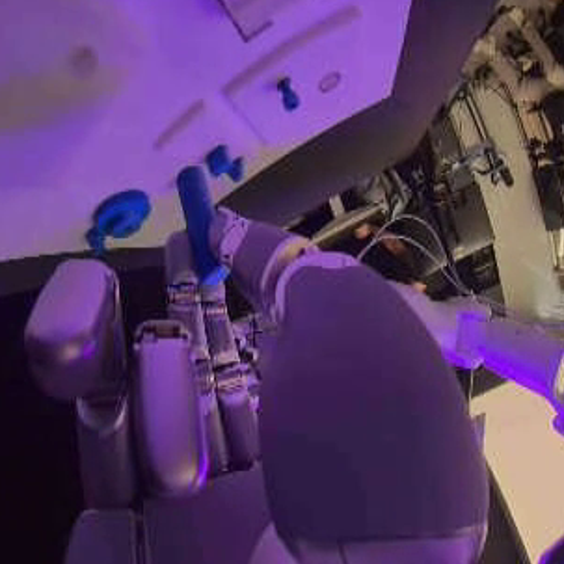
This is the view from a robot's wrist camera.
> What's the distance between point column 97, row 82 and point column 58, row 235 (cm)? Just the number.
15.6
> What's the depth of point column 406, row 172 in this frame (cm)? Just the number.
67.7
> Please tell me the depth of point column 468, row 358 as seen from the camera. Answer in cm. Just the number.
38.5
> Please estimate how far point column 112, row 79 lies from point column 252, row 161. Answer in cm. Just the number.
20.2
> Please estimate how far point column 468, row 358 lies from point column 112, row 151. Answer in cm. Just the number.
56.1
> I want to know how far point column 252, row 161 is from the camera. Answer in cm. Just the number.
30.1
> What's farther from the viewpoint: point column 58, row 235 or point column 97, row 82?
point column 58, row 235
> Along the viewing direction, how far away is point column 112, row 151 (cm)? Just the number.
15.9
